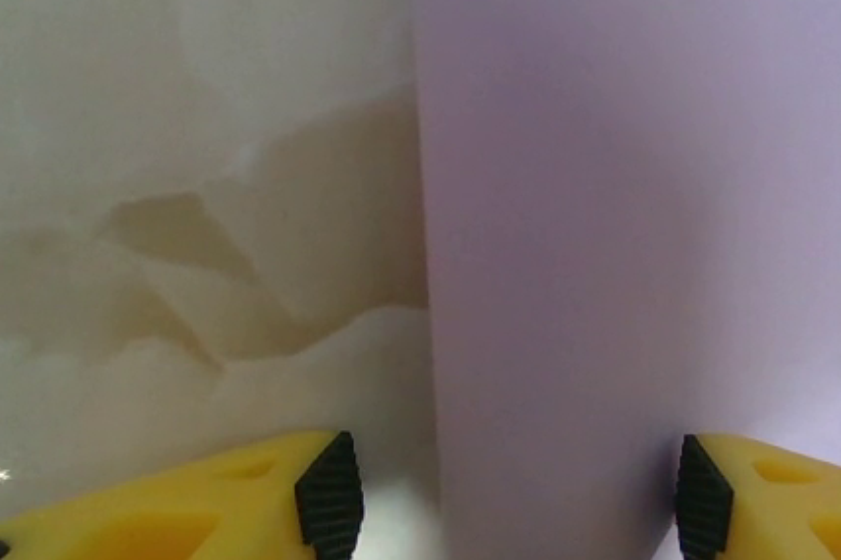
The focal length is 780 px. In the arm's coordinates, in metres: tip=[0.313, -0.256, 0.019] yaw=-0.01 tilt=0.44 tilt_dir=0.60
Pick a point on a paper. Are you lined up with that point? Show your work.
Paper: at (720, 101)
Where the gripper would land: (498, 441)
Offset right in the picture ≈ 0.030 m
Offset up in the picture ≈ 0.043 m
Picture right, in the arm's axes = (cos(yaw), sin(yaw)) = (cos(-0.01), sin(-0.01)) = (1.000, -0.010)
Picture up, in the arm's axes = (-sin(yaw), cos(yaw)) = (0.010, 1.000)
Move = offset right * picture right + offset up * picture up = 0.030 * (1.000, -0.010) + 0.043 * (0.010, 1.000) = (0.030, 0.043) m
Goal = tip + move = (0.313, -0.256) + (0.030, 0.043) = (0.343, -0.213) m
Distance to move = sqrt(0.030^2 + 0.043^2) = 0.052 m
Lined up (within 0.02 m)? 0.052 >= 0.02, so no
